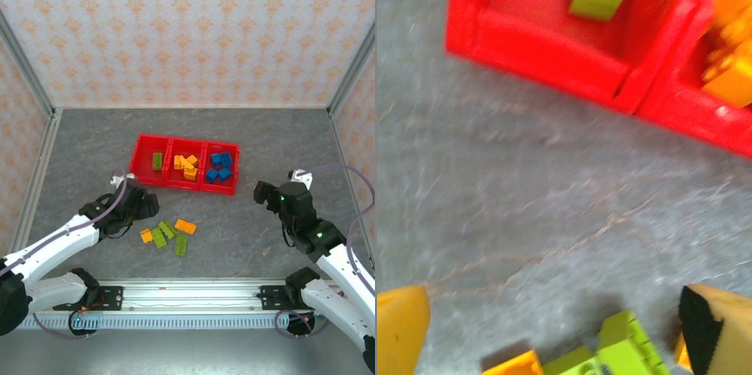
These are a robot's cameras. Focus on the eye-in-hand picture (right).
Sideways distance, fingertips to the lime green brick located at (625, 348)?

It's 1.6 in to the right.

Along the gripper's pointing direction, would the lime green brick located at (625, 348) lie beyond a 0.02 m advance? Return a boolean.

True

